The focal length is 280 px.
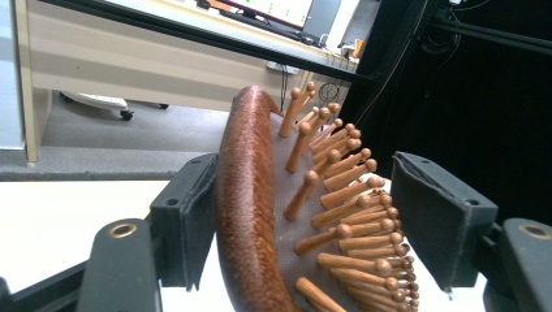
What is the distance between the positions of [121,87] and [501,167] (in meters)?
1.548

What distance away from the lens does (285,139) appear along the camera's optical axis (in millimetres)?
76

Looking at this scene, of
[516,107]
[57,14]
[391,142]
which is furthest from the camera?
[391,142]

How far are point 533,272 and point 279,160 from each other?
0.054 meters

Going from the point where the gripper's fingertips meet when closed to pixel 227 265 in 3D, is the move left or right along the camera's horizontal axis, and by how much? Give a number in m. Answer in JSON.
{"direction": "left", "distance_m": 0.018}

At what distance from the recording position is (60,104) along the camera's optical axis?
1.558 metres

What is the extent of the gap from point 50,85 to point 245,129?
131.5 cm

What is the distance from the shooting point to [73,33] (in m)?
0.985

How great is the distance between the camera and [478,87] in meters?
1.149

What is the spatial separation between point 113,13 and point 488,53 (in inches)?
52.15

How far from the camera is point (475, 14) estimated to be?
1135mm

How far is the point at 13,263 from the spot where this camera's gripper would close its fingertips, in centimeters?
22.7

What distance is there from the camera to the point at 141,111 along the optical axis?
1.795m

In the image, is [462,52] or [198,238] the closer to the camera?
[198,238]

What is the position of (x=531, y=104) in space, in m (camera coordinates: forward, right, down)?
(0.999, 0.909, -0.184)

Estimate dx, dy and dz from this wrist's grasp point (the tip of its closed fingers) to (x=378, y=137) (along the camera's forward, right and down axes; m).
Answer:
(1.321, 0.507, -0.105)

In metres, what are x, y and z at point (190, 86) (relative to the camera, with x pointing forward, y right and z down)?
(1.286, -0.391, -0.319)

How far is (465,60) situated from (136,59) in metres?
1.364

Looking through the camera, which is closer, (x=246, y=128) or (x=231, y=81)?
(x=246, y=128)

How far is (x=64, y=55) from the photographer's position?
1009 millimetres

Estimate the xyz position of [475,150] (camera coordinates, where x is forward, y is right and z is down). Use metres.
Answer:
(1.162, 0.826, -0.026)

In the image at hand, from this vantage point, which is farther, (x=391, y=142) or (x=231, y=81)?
(x=391, y=142)

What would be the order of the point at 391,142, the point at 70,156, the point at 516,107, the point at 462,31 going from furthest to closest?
the point at 391,142
the point at 70,156
the point at 462,31
the point at 516,107

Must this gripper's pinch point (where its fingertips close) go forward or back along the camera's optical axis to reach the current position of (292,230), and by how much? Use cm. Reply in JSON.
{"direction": "back", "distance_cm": 5.4}

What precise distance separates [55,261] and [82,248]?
2.0 cm

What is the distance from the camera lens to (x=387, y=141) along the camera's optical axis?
1.471 meters

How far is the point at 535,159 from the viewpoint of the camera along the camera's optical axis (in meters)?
0.996
